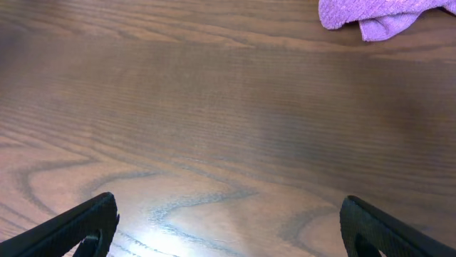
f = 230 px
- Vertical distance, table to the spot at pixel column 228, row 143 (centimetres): 0
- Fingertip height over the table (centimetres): 16
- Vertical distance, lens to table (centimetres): 26
